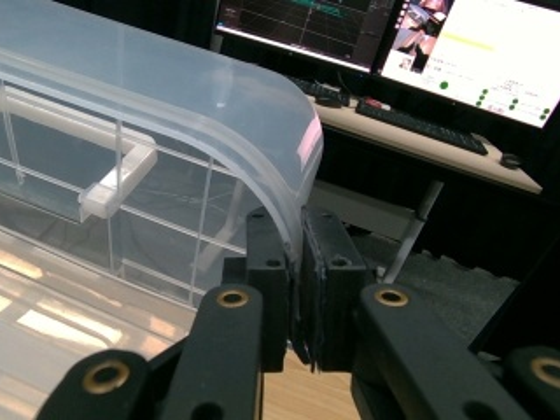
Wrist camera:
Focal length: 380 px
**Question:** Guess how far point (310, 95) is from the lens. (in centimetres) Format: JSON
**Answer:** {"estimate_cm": 130.9}

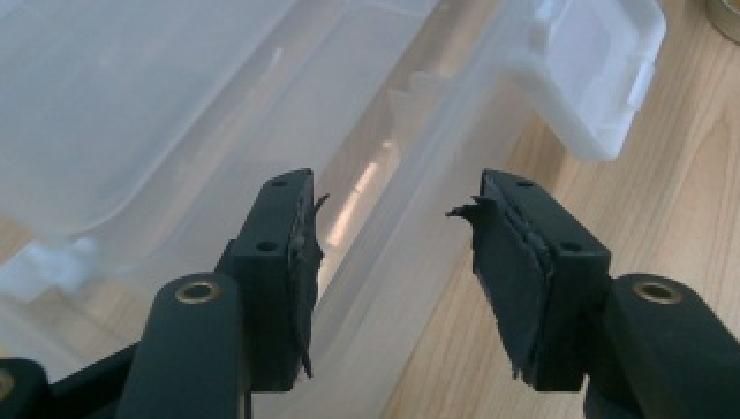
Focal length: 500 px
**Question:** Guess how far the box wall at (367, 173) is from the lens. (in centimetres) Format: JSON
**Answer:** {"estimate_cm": 23.5}

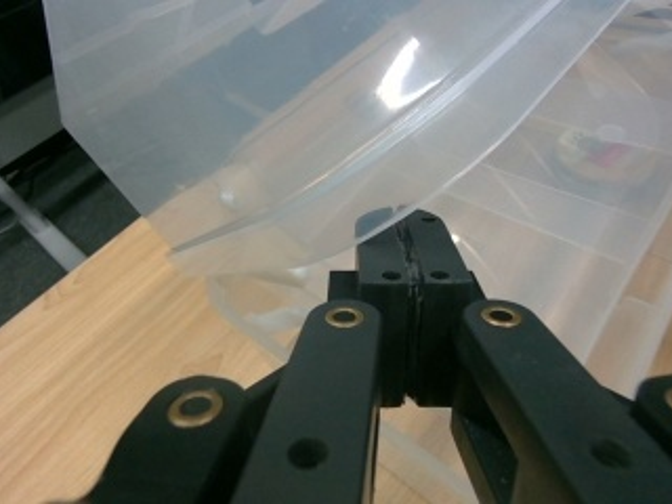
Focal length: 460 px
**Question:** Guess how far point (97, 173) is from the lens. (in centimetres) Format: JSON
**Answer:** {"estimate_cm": 175.1}

